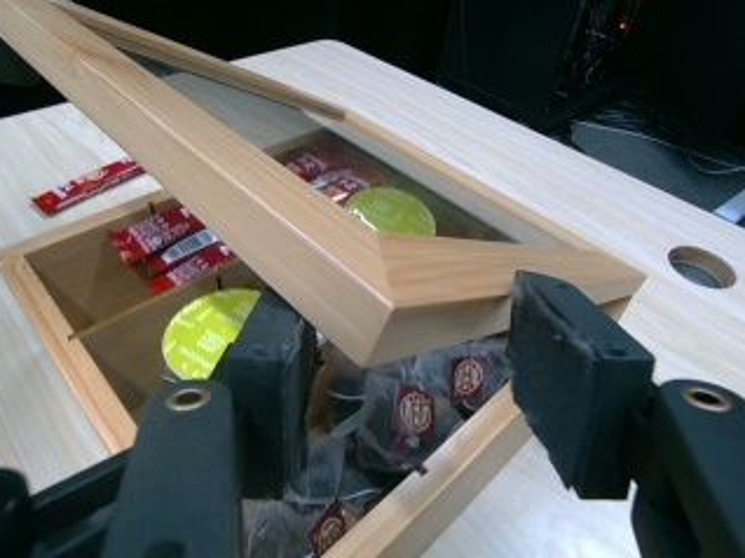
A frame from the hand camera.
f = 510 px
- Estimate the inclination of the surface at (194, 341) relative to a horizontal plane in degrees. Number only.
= 4
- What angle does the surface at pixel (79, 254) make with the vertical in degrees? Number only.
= 2
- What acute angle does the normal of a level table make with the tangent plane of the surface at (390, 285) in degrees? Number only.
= 67
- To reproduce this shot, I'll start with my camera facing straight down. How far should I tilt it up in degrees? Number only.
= 47
